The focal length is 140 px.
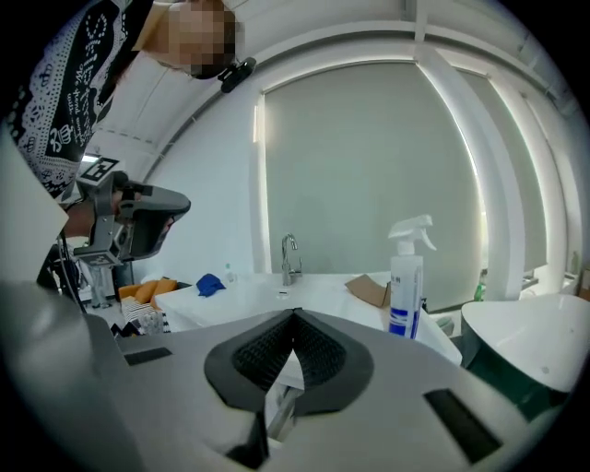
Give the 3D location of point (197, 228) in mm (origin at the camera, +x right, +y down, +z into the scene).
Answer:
(-890, -124, 1101)

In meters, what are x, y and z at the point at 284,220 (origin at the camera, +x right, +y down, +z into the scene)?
(-0.076, -0.146, 0.951)

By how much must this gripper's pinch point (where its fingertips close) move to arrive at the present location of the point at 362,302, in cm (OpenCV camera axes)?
(24.5, 16.3, 32.8)

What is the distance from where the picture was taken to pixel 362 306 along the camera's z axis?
0.409 meters

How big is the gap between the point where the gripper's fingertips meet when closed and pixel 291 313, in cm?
1.0

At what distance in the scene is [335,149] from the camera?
802mm

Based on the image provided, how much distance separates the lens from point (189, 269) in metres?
1.187

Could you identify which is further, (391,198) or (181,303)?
(391,198)

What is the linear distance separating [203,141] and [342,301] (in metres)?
1.872

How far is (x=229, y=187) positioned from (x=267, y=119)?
761mm

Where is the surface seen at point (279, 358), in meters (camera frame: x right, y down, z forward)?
(-0.011, 0.085, 0.082)

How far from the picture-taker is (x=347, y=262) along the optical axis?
801 mm

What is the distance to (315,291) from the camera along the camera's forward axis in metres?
0.597

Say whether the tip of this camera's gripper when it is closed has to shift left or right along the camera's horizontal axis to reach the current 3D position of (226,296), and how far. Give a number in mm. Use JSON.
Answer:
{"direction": "left", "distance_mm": 329}

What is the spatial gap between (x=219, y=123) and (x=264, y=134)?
0.551 m

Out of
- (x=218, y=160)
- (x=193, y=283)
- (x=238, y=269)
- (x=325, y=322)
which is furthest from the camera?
(x=193, y=283)

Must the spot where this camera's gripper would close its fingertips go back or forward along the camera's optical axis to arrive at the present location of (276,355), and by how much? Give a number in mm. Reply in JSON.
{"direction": "back", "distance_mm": 28}

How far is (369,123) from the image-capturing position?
0.702 metres

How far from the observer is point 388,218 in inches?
27.92

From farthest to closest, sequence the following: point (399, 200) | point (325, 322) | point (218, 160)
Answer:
point (218, 160) → point (399, 200) → point (325, 322)

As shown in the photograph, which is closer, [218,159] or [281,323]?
[281,323]

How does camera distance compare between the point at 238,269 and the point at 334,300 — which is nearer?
the point at 334,300

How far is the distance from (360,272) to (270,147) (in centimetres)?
115.8

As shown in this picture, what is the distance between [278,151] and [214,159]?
602mm

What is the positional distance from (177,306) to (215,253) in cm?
62.4

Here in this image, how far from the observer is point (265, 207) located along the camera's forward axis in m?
1.002

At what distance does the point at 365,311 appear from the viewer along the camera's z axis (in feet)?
1.234
